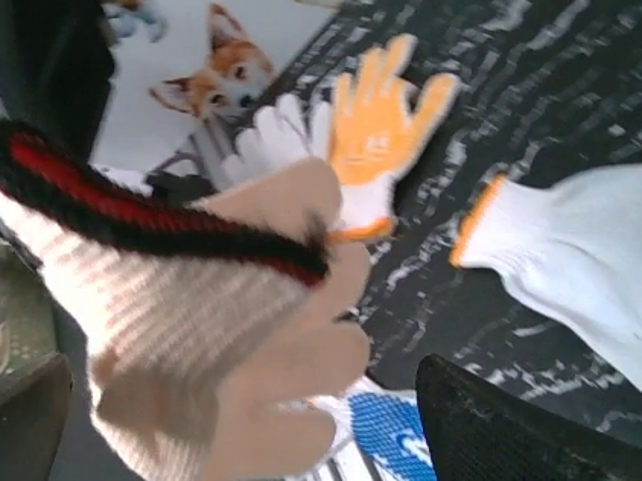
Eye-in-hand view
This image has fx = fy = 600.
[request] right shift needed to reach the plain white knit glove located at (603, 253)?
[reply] yes
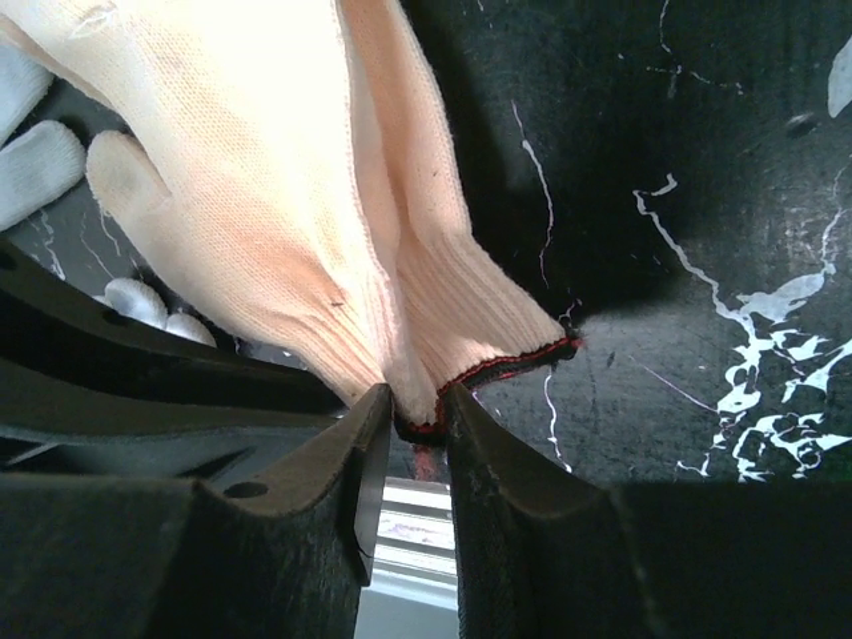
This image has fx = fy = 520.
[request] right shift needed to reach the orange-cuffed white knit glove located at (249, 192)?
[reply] no
